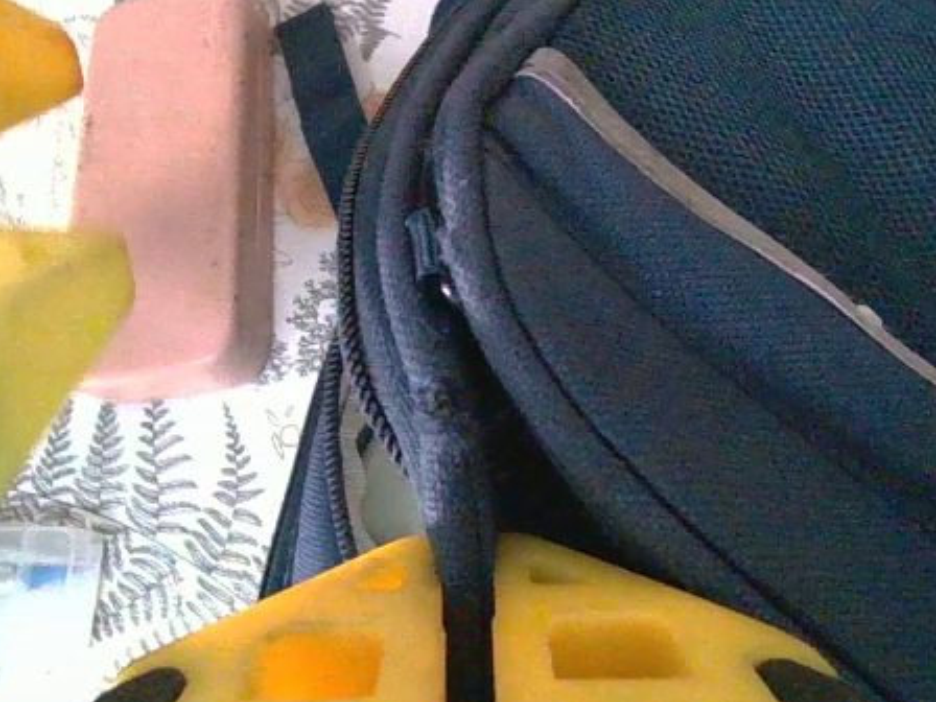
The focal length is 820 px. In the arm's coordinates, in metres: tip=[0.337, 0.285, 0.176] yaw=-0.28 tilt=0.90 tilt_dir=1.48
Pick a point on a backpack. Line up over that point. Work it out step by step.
Backpack: pixel (830, 134)
Spot straight below the gripper: (589, 614)
Error right in the image ≈ 0.058 m
Error up in the image ≈ 0.071 m
Image right, in the arm's axes = (cos(yaw), sin(yaw)) = (cos(-0.28), sin(-0.28)) = (0.961, -0.276)
Image up, in the arm's axes = (-sin(yaw), cos(yaw)) = (0.276, 0.961)
Move = error right · image right + error up · image up = 0.058 · (0.961, -0.276) + 0.071 · (0.276, 0.961) = (0.075, 0.052) m
New position = tip + move = (0.337, 0.285) + (0.075, 0.052) = (0.412, 0.337) m
Length of the move = √(0.075² + 0.052²) = 0.091 m
Already lined up (within 0.02 m)? 0.091 ≥ 0.02, so no
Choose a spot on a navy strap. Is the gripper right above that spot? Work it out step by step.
Navy strap: pixel (310, 40)
Spot straight below the gripper: (589, 614)
Error right in the image ≈ -0.094 m
Error up in the image ≈ 0.215 m
Image right, in the arm's axes = (cos(yaw), sin(yaw)) = (cos(-0.28), sin(-0.28)) = (0.961, -0.276)
Image up, in the arm's axes = (-sin(yaw), cos(yaw)) = (0.276, 0.961)
Move = error right · image right + error up · image up = -0.094 · (0.961, -0.276) + 0.215 · (0.276, 0.961) = (-0.031, 0.233) m
New position = tip + move = (0.337, 0.285) + (-0.031, 0.233) = (0.306, 0.518) m
Length of the move = √((-0.031)² + 0.233²) = 0.235 m
Lined up (within 0.02 m)? 0.235 ≥ 0.02, so no
